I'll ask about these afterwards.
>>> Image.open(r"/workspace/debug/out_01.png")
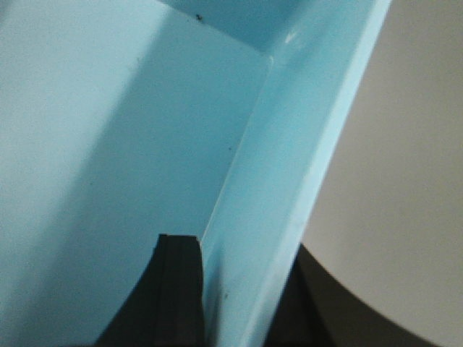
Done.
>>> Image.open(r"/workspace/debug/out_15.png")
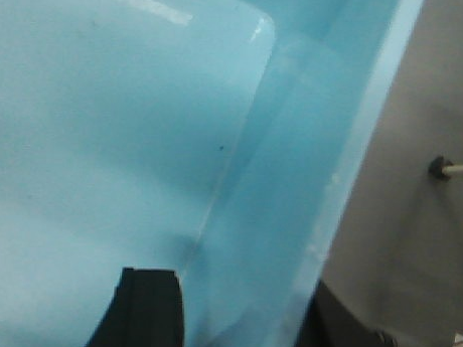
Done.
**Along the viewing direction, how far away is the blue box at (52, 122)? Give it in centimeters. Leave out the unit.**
18.3

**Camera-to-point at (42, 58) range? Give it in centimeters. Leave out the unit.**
18.5

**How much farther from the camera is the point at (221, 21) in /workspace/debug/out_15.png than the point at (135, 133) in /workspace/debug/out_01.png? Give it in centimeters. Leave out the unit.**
3.7

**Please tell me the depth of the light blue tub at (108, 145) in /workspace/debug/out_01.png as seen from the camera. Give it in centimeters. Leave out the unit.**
16.5

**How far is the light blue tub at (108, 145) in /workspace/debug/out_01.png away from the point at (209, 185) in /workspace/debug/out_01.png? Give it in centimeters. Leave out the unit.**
5.0

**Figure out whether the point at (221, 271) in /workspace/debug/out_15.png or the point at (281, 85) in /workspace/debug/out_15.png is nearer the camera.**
point at (221, 271) in /workspace/debug/out_15.png

